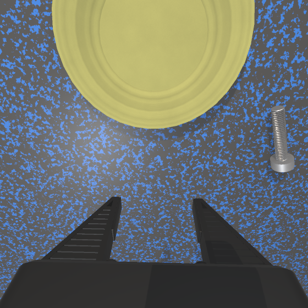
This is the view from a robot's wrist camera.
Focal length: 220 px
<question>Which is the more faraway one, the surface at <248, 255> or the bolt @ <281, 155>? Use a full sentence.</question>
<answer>Comparing how far the surface at <248, 255> and the bolt @ <281, 155> are from the camera, the farther is the bolt @ <281, 155>.</answer>
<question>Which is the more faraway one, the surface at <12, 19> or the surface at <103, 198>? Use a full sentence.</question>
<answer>Comparing how far the surface at <12, 19> and the surface at <103, 198> are from the camera, the farther is the surface at <103, 198>.</answer>
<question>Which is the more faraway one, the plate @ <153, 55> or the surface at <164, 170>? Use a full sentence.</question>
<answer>Comparing how far the plate @ <153, 55> and the surface at <164, 170> are from the camera, the farther is the surface at <164, 170>.</answer>
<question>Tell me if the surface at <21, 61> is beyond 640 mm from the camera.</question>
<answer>nope</answer>
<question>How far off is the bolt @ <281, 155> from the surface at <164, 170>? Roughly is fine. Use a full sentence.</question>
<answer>As the crow flies, the surface at <164, 170> to the bolt @ <281, 155> is 168 mm.</answer>
